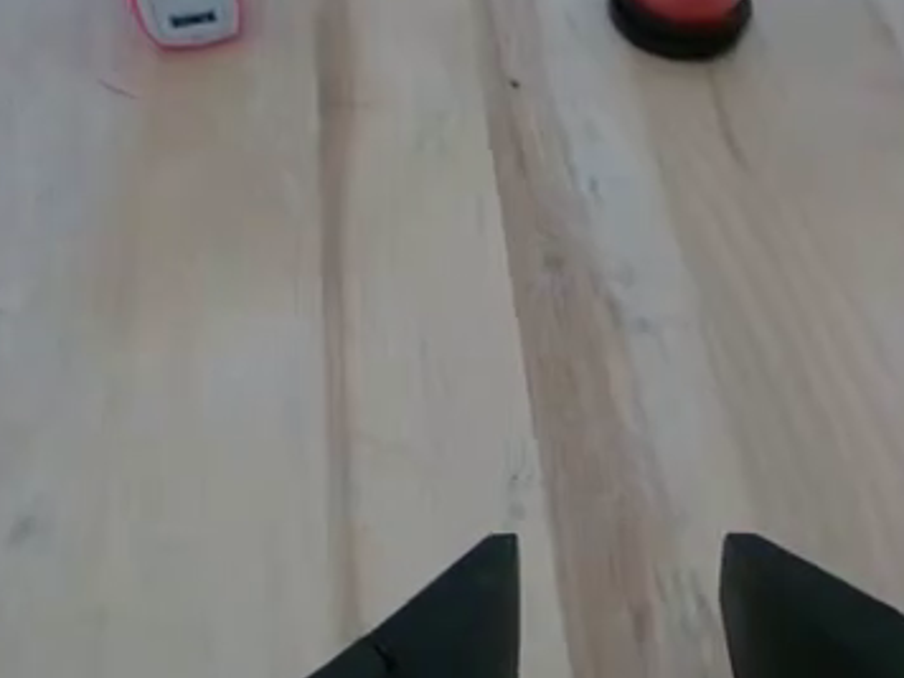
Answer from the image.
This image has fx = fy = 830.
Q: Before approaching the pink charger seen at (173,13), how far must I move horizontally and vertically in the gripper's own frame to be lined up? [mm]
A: Move 112 mm to the left and 84 mm up.
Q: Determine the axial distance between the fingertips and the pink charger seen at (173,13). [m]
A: Around 0.154 m to go.
